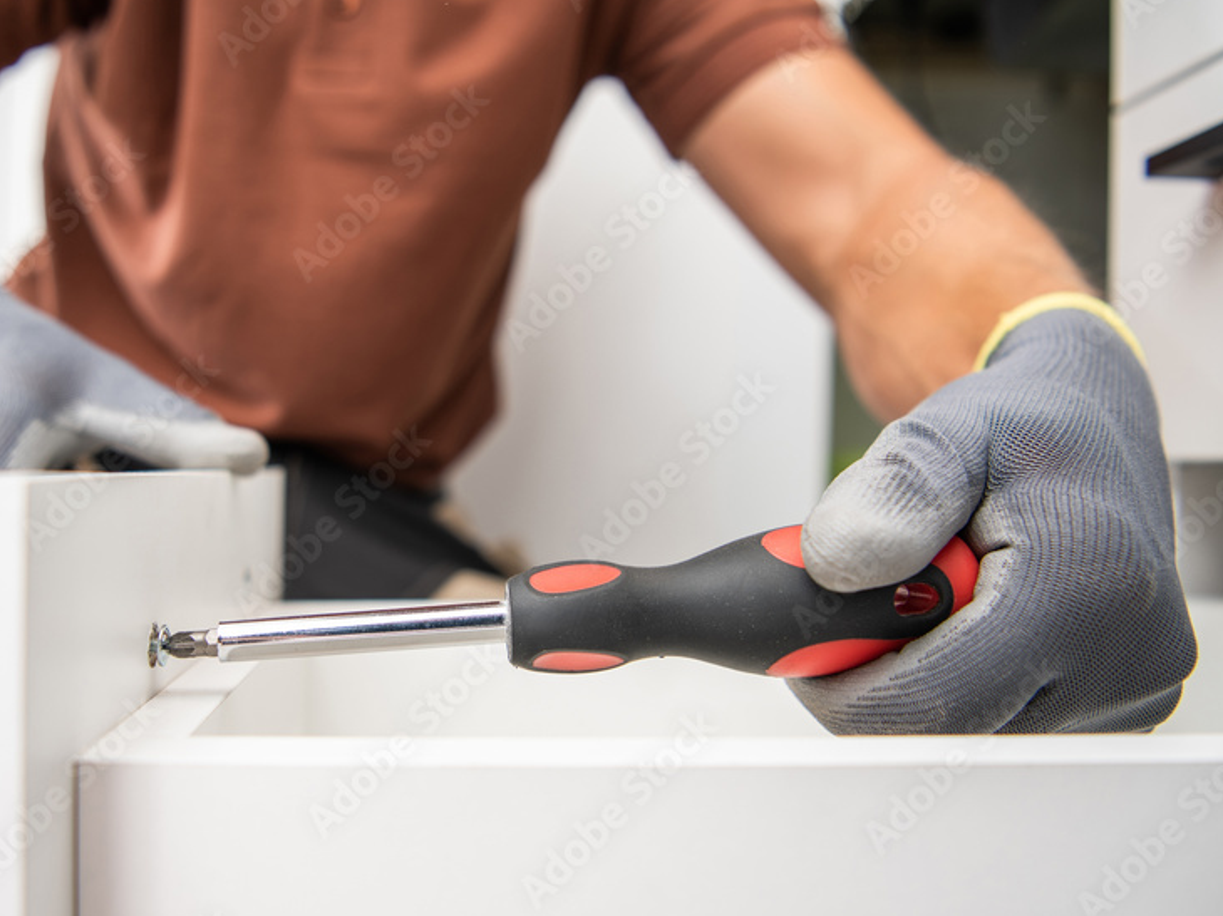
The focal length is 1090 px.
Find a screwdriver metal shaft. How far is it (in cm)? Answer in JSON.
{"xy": [334, 632], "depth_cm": 28.5}
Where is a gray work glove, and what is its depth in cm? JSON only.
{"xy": [1029, 540], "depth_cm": 29.1}
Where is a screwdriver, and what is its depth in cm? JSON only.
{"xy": [639, 613], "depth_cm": 28.2}
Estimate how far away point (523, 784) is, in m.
0.245
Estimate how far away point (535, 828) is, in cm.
24.5
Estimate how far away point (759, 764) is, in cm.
24.4
